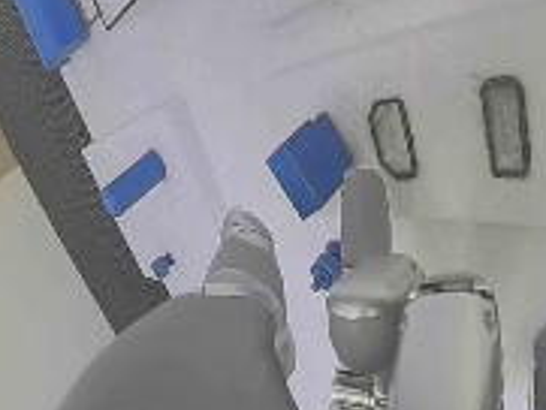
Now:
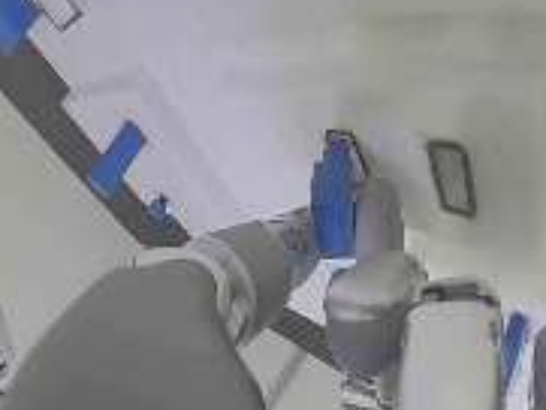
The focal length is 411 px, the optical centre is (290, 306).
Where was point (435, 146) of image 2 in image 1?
[490, 87]
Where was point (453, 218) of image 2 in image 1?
[501, 184]
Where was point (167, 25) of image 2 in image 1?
[216, 24]
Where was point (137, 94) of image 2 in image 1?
[163, 115]
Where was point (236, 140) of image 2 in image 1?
[265, 157]
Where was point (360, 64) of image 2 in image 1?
[415, 19]
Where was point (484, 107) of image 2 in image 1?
[537, 28]
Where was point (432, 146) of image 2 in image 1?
[487, 88]
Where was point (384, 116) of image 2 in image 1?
[437, 67]
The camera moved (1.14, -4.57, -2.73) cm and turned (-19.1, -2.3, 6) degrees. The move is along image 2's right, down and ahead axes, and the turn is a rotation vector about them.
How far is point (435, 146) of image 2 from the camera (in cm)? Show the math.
Match in image 1: (490, 87)
Lens distortion: too large to triangulate
Depth ≈ 9.8 cm
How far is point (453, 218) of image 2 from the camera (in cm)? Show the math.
Match in image 1: (501, 184)
Lens distortion: too large to triangulate
Depth ≈ 11.6 cm
